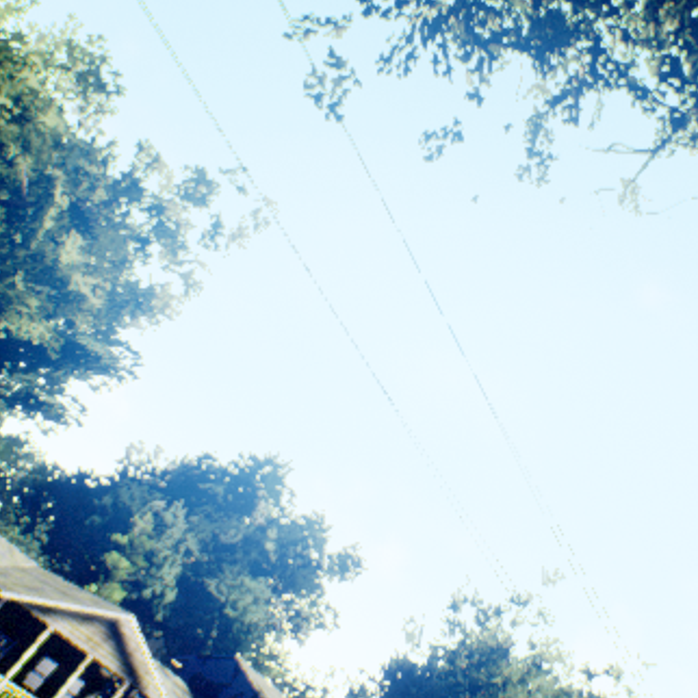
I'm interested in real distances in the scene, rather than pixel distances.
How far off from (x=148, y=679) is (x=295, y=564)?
37.5m

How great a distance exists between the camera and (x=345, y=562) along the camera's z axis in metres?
74.1

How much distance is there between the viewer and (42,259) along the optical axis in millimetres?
22799

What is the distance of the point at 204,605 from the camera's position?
2746 inches

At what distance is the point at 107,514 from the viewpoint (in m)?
68.9

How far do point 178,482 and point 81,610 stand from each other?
41017mm

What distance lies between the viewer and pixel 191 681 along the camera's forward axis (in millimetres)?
54648

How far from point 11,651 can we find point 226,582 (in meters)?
35.8

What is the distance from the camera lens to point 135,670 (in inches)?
1363

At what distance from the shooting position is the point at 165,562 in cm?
6391

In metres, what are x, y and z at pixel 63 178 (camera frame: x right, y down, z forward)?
(-9.19, -5.62, 24.65)

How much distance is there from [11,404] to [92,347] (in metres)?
8.79

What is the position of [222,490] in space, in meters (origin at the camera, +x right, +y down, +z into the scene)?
(-13.14, 15.73, 78.60)

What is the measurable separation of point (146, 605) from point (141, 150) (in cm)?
4839

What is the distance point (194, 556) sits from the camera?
68785 mm

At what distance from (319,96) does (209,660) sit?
54.0m

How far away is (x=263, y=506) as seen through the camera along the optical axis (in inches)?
2941

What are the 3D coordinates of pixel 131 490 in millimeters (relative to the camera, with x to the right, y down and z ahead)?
(-19019, 12988, 66012)
